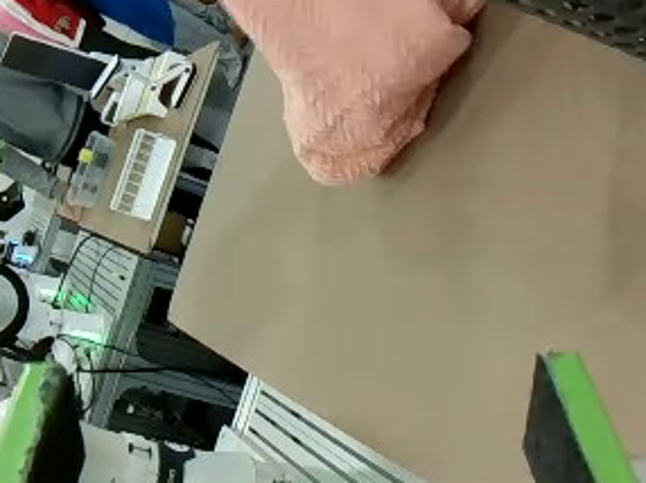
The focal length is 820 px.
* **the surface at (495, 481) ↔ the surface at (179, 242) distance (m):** 1.80
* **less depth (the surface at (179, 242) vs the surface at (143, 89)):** surface at (179, 242)
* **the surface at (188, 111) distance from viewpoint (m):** 2.33
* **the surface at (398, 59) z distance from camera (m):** 0.73
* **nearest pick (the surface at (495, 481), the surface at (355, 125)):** surface at (495, 481)
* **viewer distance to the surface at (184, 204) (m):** 2.48
